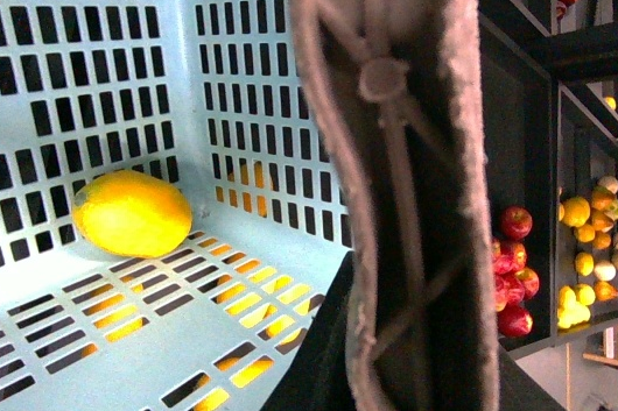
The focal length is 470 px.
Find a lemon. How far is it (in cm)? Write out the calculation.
Position in the image: (131, 213)
Opposite edges: (75, 196), (188, 233)
Span in pixels = √((188 - 75)² + (233 - 196)²) = 119 px
Actual span ≈ 7.2 cm
Distance from the camera = focal length × actual span / span in pixels = 470 × 7.2 / 119 = 28.4 cm
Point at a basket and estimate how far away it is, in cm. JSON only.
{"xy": [82, 34], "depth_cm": 28.4}
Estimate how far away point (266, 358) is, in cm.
24.0
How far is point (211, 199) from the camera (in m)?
0.36
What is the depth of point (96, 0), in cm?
28.7
